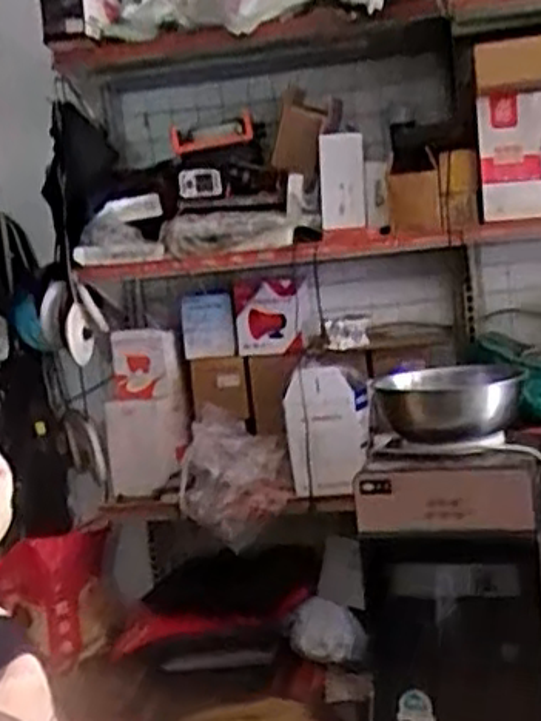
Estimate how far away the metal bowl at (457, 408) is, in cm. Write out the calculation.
Edge pixels: (372, 400), (522, 385)
Physical size ~ 24.7 cm
Apparent size = sqrt((522 - 372)**2 + (400 - 385)**2) = 151 px
Focal length ~ 910 px
Distance from the camera = focal length * physical size / apparent size = 910 * 24.7 / 151 = 148.9 cm
